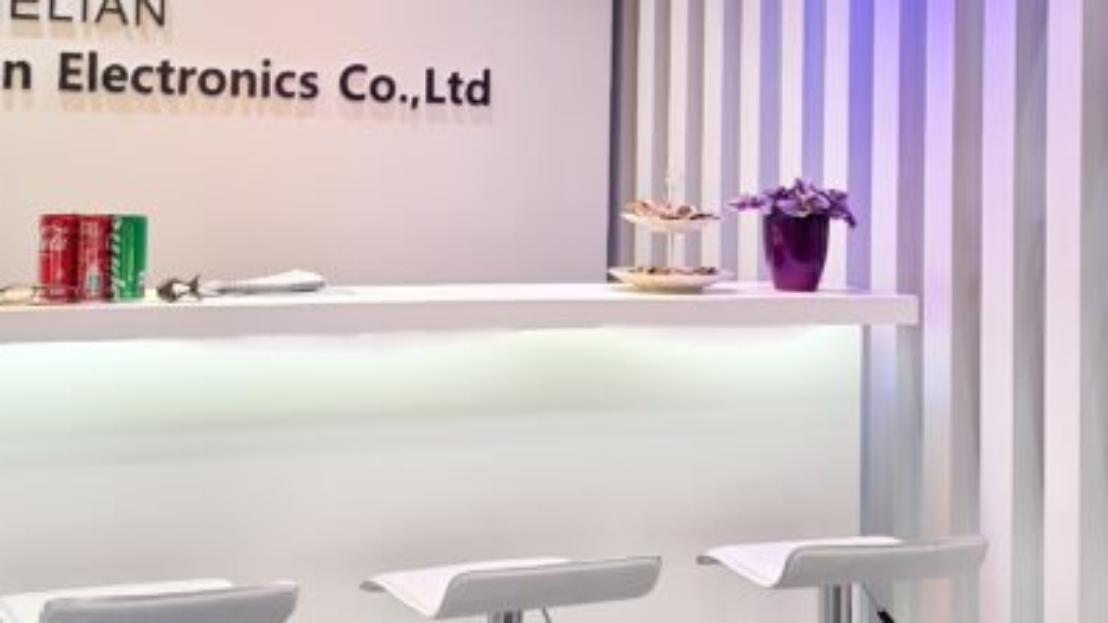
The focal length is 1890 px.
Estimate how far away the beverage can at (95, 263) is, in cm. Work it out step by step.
Endpoints: (95, 213), (95, 302)
True span: about 15.0 cm
Span in pixels = 302 - 213 = 89 px
Distance = focal length * true span / span in pixels = 1890 * 15.0 / 89 = 318.5 cm
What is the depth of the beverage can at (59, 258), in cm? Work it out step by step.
Endpoints: (60, 213), (56, 302)
True span: about 14.8 cm
Span in pixels = sqrt((60 - 56)^2 + (302 - 213)^2) = 89 px
Distance = focal length * true span / span in pixels = 1890 * 14.8 / 89 = 314.3 cm
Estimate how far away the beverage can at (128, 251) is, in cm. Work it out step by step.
Endpoints: (130, 213), (130, 300)
True span: about 14.7 cm
Span in pixels = 300 - 213 = 87 px
Distance = focal length * true span / span in pixels = 1890 * 14.7 / 87 = 319.3 cm
